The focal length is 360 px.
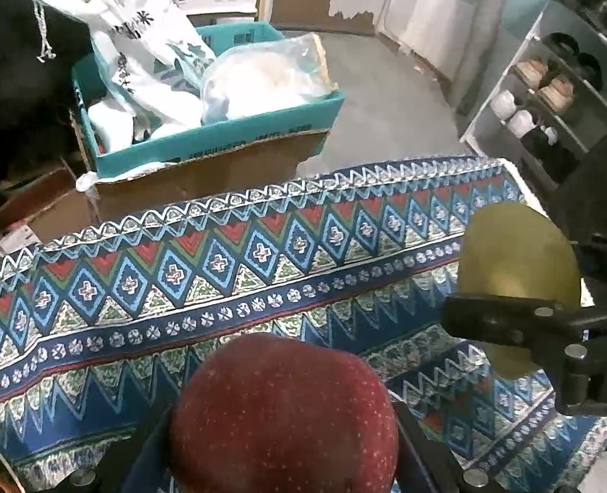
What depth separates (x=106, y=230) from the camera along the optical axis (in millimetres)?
257

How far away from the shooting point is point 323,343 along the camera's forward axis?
0.910 ft

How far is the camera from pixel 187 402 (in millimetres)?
85

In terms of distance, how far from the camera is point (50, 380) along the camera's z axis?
0.18 metres

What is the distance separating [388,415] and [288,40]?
455 millimetres

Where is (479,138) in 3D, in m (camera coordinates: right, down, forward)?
(0.660, -0.430, 1.185)

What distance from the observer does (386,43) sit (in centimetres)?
160.7

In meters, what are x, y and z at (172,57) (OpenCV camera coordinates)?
(-0.158, -0.250, 0.387)

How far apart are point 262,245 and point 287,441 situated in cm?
23.4

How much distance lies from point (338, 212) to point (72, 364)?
0.26 m

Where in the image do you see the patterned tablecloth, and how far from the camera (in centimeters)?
(164,299), 25.2 centimeters

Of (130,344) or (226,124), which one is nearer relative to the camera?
(130,344)

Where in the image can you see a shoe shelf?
[582, 141]

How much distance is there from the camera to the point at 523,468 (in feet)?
0.78

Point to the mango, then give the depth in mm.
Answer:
[517,264], 124 mm

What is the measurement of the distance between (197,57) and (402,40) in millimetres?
1509

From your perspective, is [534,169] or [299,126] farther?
[534,169]

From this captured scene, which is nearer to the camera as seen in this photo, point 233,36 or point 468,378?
point 468,378

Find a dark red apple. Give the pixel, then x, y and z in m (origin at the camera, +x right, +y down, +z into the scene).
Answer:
(284, 444), at (-0.004, 0.043, 0.069)

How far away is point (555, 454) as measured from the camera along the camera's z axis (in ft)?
0.82

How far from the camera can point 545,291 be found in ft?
0.39
